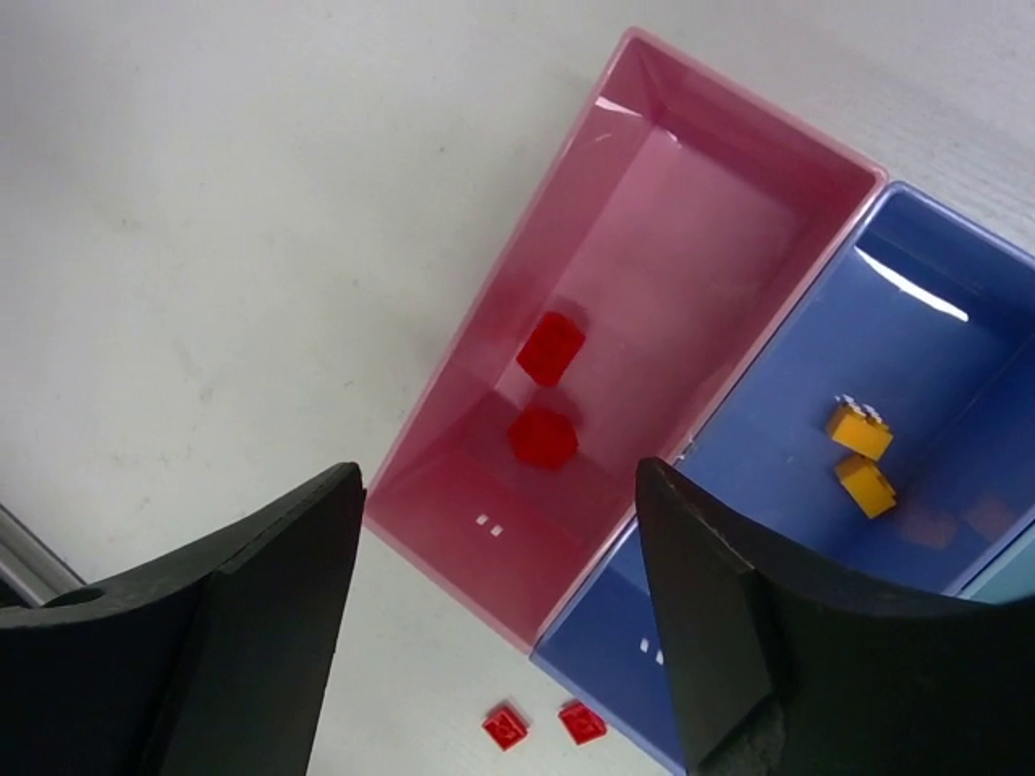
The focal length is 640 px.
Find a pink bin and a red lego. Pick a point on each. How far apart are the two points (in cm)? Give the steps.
Pink bin: at (688, 210), depth ≈ 22.6 cm
Red lego: at (555, 340), depth ≈ 24.7 cm
Difference across the image ≈ 6.4 cm
Depth difference = 24.7 - 22.6 = 2.1 cm
Total distance = √(difference across the image² + depth difference²) = √(6.4² + 2.1²) = 6.7 cm
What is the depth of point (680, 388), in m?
0.24
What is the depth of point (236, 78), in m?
0.28
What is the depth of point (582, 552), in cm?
25.7
